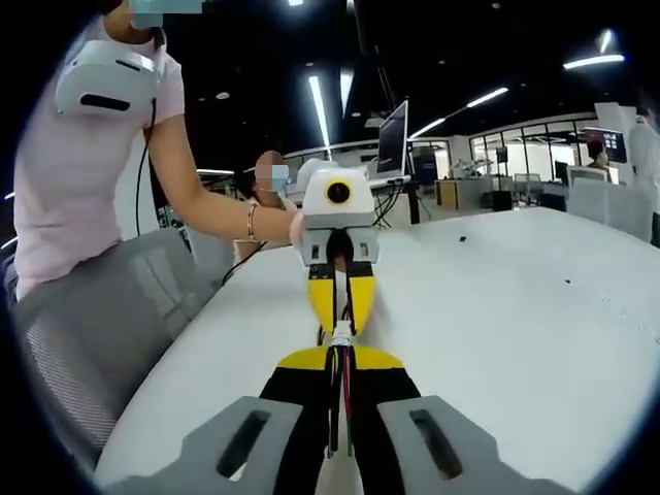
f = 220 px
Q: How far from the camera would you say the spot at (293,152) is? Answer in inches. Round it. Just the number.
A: 203
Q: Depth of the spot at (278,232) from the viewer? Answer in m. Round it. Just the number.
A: 0.32
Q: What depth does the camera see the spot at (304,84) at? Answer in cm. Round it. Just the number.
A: 264
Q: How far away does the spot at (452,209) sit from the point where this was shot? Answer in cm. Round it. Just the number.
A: 436
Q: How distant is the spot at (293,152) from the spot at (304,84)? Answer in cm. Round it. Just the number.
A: 260
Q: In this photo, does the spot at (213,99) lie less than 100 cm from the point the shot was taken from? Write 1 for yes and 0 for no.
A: 0
